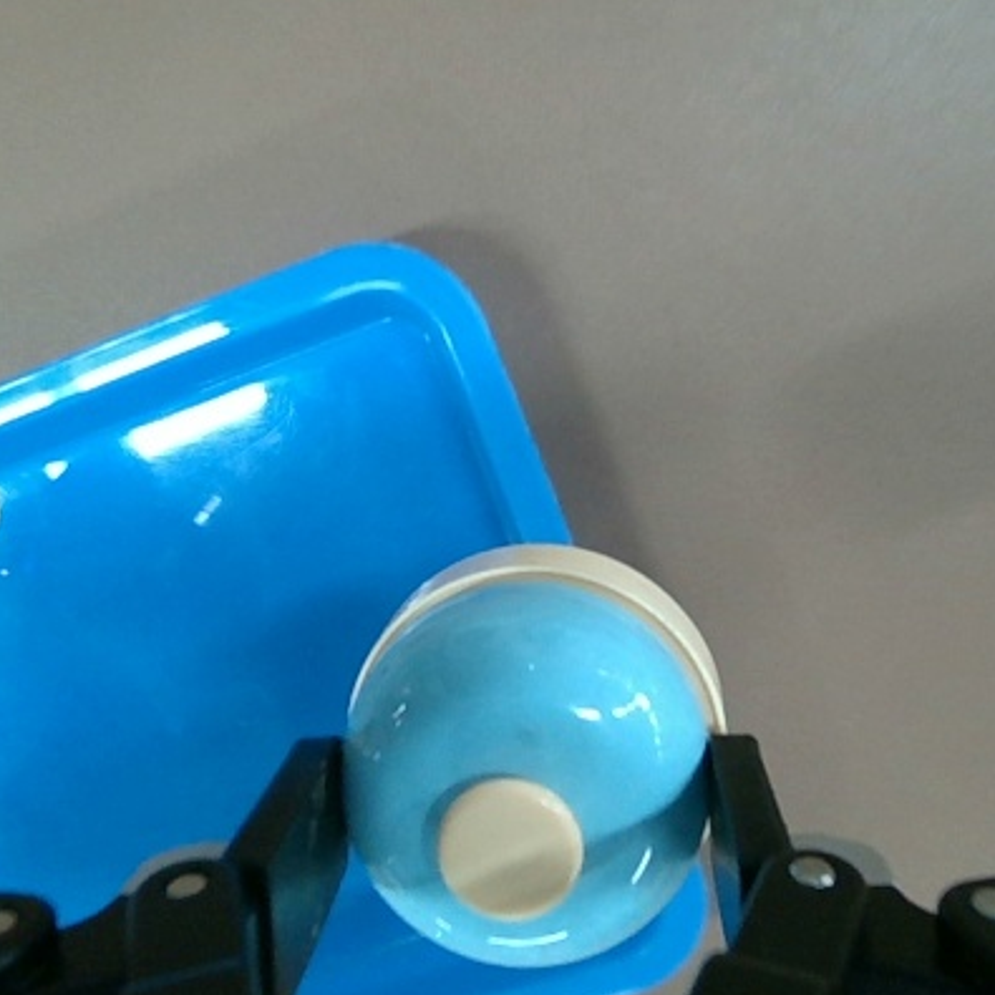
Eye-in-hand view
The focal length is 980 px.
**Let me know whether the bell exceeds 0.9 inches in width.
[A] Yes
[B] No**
A

